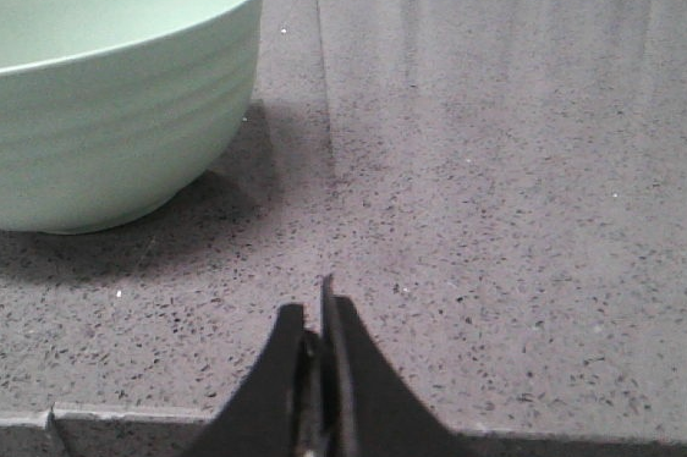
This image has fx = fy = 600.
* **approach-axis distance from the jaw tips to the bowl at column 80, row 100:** 104 millimeters
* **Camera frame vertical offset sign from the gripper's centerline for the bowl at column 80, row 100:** up
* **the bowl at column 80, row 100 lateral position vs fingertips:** left 81 millimeters
